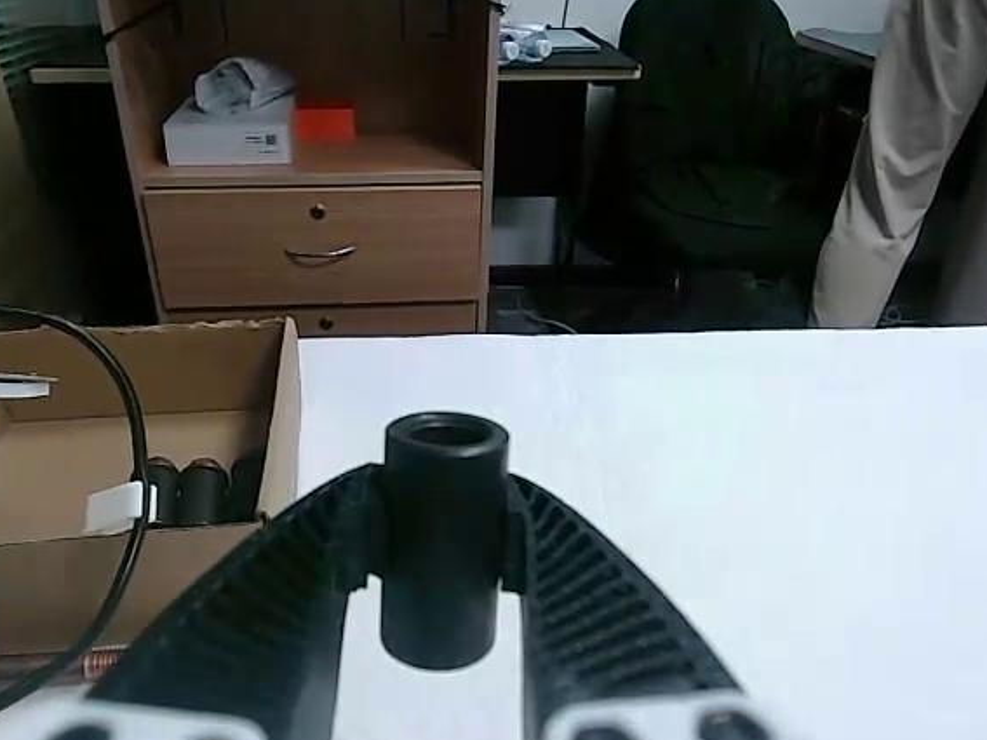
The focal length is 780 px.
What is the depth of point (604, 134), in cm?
141.5
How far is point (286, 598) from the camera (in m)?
0.098
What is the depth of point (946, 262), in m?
1.358
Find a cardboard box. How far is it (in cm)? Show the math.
Pixel: (255, 136)
Endpoints: (164, 130), (291, 130)
Size in pixels = 291 - 164 = 127 px
True size ~ 15.2 cm
Distance = focal length * true size / size in pixels = 780 * 15.2 / 127 = 93.4 cm
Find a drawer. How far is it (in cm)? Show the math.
Pixel: (336, 244)
Endpoints: (153, 250), (477, 240)
Size in pixels = sqrt((477 - 153)**2 + (250 - 240)**2) = 324 px
True size ~ 39.8 cm
Distance = focal length * true size / size in pixels = 780 * 39.8 / 324 = 95.8 cm
